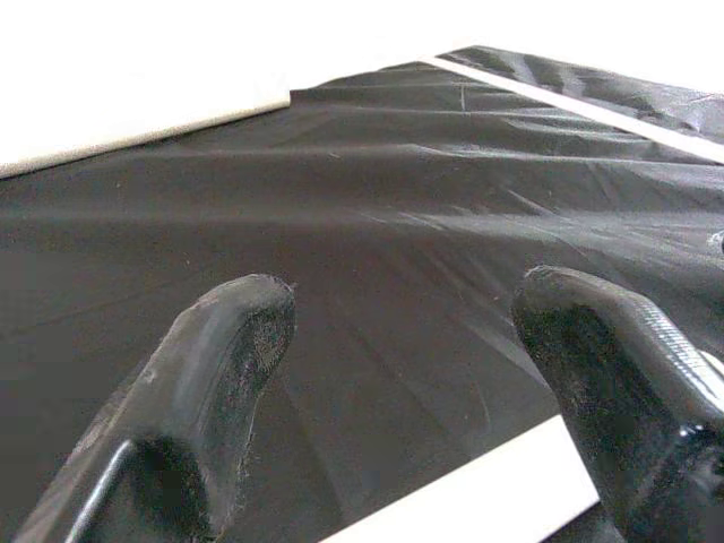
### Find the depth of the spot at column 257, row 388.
82 mm

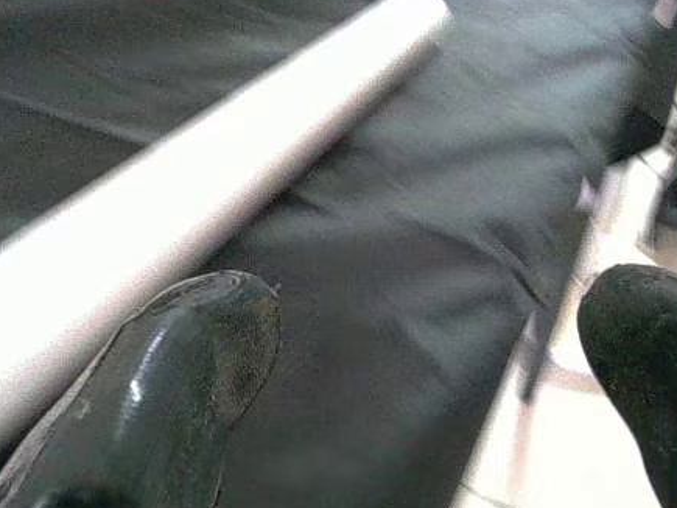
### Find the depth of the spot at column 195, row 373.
70 mm

